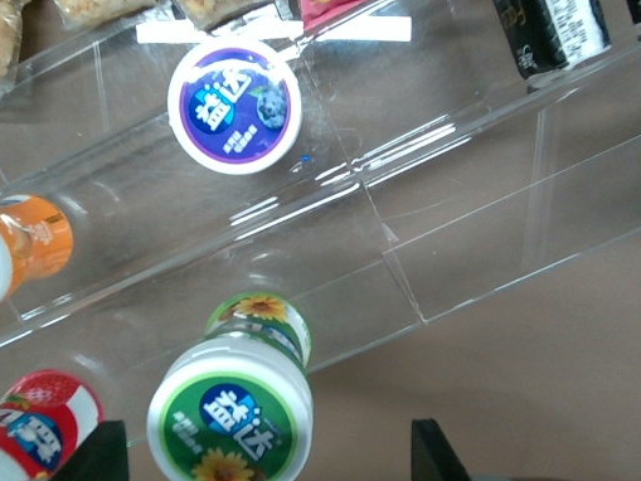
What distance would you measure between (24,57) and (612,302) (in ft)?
1.61

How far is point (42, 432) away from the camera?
198 mm

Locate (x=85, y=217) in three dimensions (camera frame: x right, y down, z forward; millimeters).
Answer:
(-186, -18, 375)

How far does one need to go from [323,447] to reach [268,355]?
287 mm

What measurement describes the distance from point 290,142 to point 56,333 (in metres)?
0.16

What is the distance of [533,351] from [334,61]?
27.8 centimetres

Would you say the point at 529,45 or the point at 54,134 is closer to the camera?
the point at 529,45

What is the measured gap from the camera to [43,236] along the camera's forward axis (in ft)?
0.86

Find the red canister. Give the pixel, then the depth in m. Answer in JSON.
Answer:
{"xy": [3, 452], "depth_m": 0.175}

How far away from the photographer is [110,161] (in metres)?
0.37

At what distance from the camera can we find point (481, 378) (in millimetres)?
401

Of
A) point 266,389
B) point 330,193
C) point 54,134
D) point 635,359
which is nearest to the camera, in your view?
point 266,389

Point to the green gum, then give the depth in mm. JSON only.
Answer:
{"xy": [233, 414], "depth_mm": 154}

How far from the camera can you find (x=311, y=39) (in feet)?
1.15

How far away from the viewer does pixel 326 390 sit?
403mm

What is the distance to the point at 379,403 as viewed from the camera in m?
0.41

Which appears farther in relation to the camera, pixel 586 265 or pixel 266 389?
pixel 586 265

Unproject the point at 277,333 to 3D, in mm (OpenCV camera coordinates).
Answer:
(-17, 37, 193)

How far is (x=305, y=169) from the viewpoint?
1.212ft
